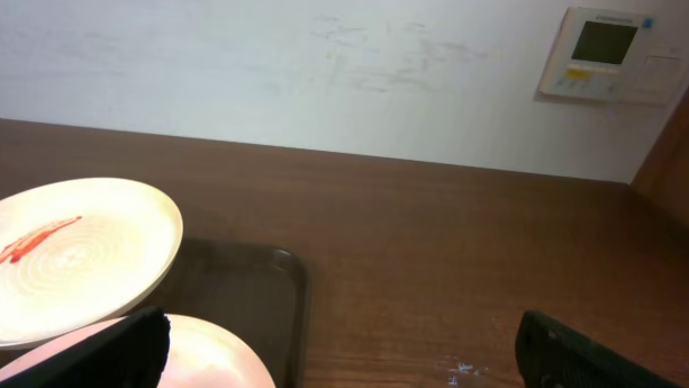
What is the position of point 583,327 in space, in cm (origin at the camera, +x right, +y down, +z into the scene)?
(22.5, 12.6, 34.1)

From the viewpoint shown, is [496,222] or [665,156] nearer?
[496,222]

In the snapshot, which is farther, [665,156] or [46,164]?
[665,156]

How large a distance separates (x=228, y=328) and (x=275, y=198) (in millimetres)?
212

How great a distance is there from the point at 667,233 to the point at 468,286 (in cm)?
37.3

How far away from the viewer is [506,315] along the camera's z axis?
343 millimetres

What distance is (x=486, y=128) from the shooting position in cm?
61.7

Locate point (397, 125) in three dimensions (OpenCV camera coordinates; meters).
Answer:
(0.088, -0.114, 0.610)

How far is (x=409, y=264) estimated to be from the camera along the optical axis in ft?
1.288

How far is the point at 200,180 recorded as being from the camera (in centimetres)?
49.3

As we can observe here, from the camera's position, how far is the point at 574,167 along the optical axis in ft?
2.156

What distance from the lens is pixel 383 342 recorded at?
0.300 m

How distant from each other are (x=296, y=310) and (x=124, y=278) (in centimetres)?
14.8

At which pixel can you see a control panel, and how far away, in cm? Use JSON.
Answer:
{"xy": [608, 53], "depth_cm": 55.5}

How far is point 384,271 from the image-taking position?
0.376 metres

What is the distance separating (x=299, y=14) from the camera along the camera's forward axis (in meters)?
0.520

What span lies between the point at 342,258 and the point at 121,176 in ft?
1.054

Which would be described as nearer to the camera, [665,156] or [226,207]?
[226,207]
